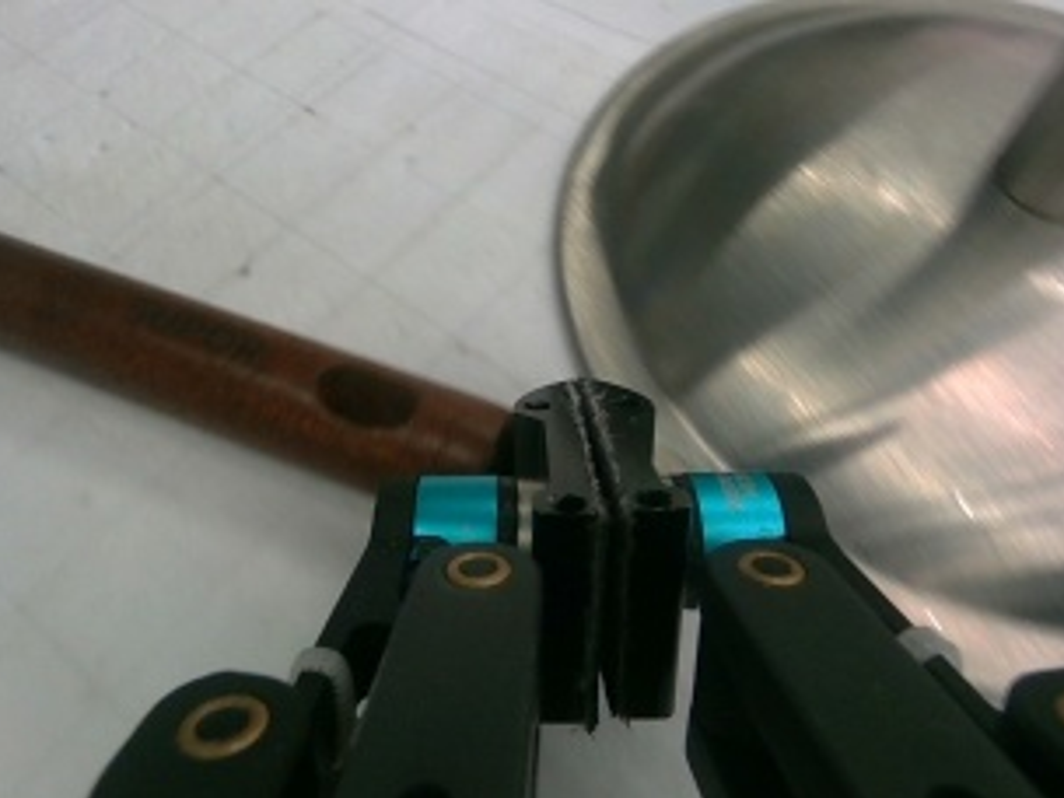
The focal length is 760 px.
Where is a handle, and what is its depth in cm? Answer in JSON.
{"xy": [344, 414], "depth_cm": 9.7}
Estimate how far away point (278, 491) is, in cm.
11.3
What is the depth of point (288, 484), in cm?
11.3
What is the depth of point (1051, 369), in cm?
11.2
